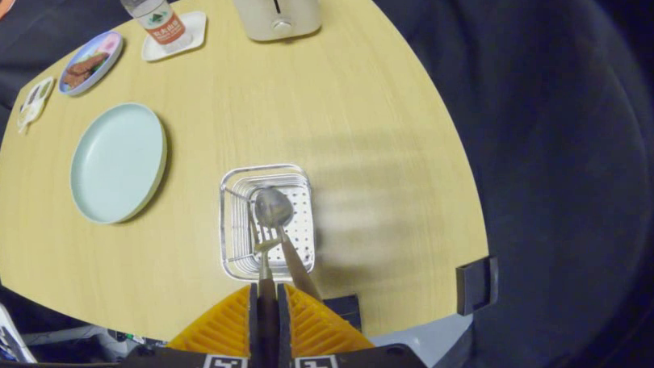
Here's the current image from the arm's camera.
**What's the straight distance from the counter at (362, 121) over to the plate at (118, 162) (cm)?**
37.8 centimeters

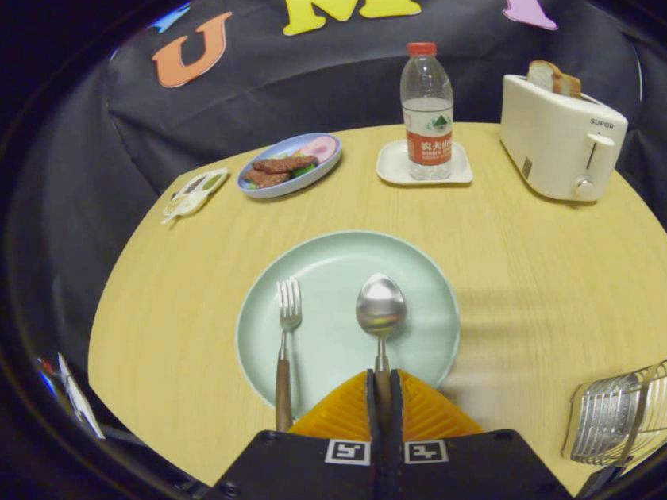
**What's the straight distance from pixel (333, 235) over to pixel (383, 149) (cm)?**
25.7 centimeters

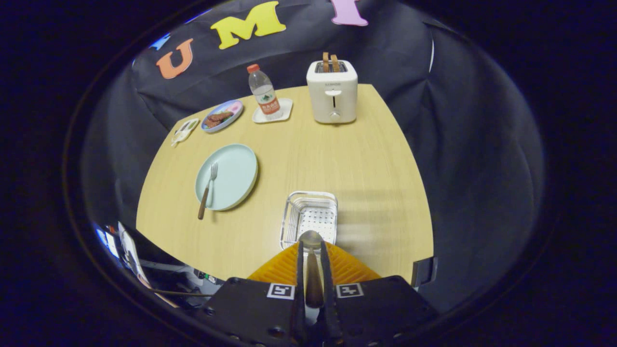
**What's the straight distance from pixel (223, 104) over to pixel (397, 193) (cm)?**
80.1 centimeters

